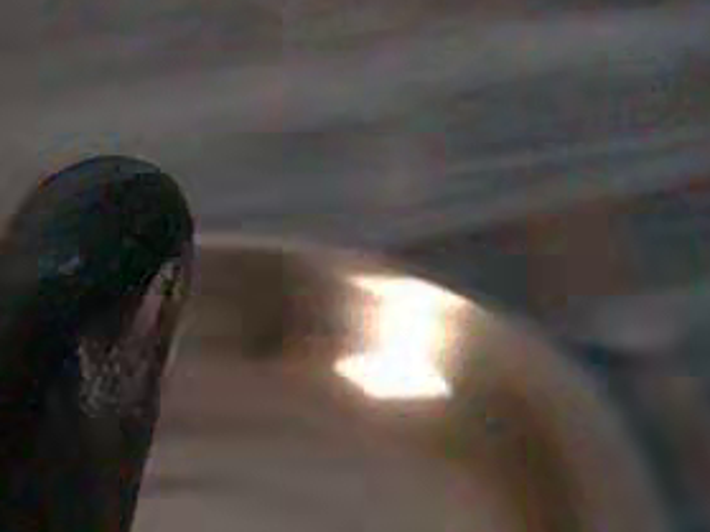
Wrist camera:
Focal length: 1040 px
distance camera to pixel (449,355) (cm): 20.9
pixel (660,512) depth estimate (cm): 19.9
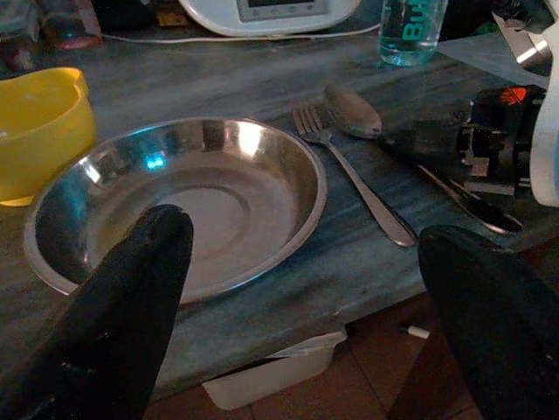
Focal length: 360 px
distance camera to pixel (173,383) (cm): 14.8
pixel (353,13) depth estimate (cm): 48.9
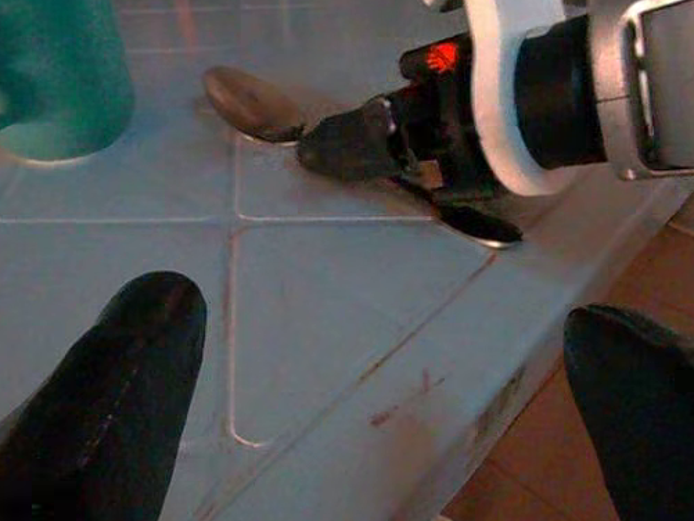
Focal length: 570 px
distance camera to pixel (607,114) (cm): 15.0
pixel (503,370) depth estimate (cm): 15.9
